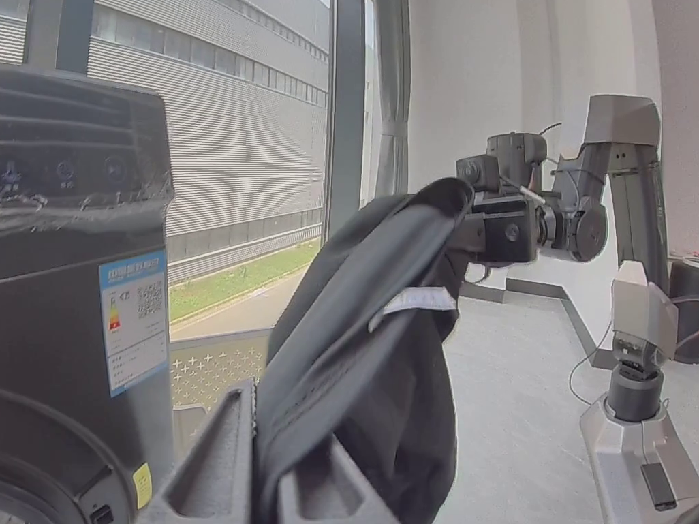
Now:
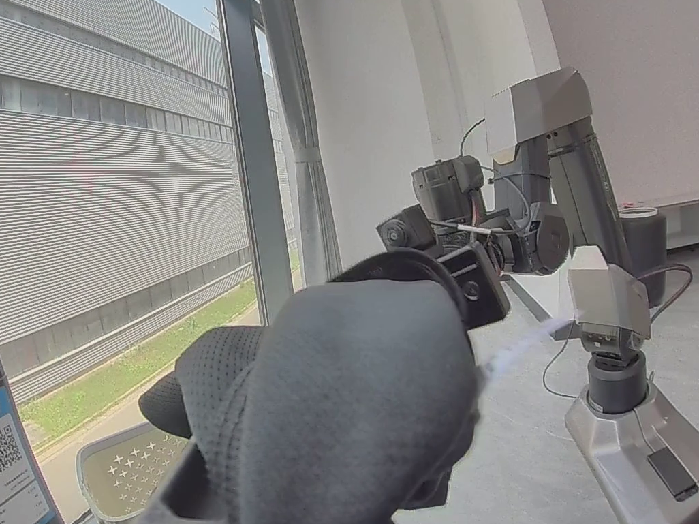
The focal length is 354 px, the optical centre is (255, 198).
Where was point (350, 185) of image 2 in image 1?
[430, 167]
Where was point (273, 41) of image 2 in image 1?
[380, 11]
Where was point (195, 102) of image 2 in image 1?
[291, 60]
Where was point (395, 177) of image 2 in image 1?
hidden
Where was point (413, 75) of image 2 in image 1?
[514, 70]
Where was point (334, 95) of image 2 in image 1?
[432, 75]
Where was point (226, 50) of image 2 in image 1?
[333, 15]
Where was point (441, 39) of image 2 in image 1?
[548, 39]
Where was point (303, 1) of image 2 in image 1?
out of view
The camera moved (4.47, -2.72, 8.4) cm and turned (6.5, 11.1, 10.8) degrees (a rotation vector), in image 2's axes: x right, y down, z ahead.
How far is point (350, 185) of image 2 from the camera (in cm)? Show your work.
In image 1: (430, 167)
Lens distortion: too large to triangulate
Depth by eye: about 222.6 cm
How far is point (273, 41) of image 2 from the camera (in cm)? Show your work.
In image 1: (380, 11)
Lens distortion: too large to triangulate
Depth by eye: about 199.5 cm
